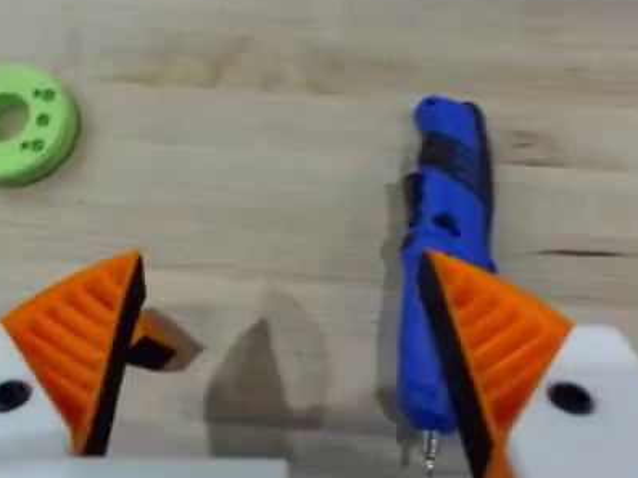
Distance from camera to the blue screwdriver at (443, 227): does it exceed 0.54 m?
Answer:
no
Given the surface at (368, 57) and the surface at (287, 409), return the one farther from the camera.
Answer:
The farther one is the surface at (368, 57).
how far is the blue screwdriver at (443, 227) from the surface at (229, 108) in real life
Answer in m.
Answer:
Roughly 0.172 m.
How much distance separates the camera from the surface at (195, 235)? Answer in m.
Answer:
0.383 m from the camera.
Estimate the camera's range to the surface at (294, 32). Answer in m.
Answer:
The surface at (294, 32) sits about 0.430 m away.
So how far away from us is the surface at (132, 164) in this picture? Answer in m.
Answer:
0.397 m, roughly.
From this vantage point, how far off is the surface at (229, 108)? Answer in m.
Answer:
About 0.411 m.
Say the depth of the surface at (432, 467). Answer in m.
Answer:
Estimated at 0.346 m.
